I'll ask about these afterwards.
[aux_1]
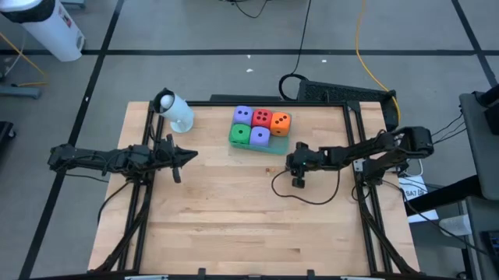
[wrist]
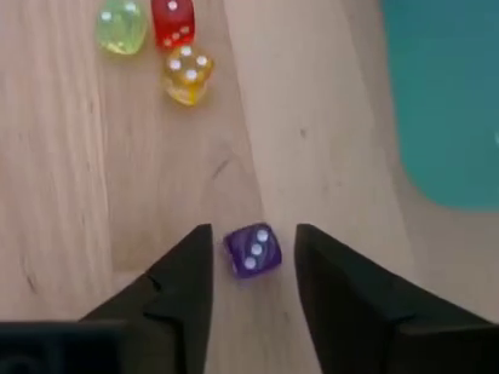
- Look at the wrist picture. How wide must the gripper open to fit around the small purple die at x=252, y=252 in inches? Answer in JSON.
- {"estimate_in": 0.6}
